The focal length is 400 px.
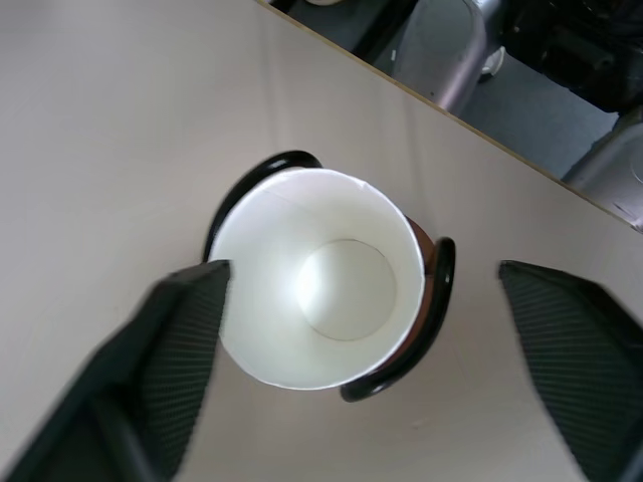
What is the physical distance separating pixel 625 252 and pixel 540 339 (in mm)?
200

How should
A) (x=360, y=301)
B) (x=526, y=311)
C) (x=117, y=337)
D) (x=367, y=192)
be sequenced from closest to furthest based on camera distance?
1. (x=117, y=337)
2. (x=526, y=311)
3. (x=367, y=192)
4. (x=360, y=301)

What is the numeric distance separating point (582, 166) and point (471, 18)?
0.190 m

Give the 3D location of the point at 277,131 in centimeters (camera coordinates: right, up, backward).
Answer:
(-3.2, 8.1, -28.6)

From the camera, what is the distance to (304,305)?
223 millimetres

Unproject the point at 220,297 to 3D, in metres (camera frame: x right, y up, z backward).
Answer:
(-0.024, -0.013, -0.096)

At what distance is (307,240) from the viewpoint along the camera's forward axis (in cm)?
20.7

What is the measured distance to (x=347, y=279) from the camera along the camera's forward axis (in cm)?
22.5

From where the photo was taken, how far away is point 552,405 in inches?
3.21

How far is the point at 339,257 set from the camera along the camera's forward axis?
0.230m

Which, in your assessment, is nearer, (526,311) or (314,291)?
(526,311)

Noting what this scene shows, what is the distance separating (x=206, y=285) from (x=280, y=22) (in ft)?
0.905

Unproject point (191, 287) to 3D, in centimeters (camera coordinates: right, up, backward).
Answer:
(-2.5, -0.9, -7.6)

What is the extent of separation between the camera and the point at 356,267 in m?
0.227

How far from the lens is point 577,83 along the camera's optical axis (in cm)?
39.2

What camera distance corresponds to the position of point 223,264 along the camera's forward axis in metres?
0.102

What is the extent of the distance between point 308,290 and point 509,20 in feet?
1.152

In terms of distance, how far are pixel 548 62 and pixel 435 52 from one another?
11.4 cm

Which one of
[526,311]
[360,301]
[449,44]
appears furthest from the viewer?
[449,44]

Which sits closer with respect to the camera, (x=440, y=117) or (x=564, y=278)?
(x=564, y=278)

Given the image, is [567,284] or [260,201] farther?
[260,201]

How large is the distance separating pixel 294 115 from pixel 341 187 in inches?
5.79

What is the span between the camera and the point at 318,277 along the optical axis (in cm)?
22.7
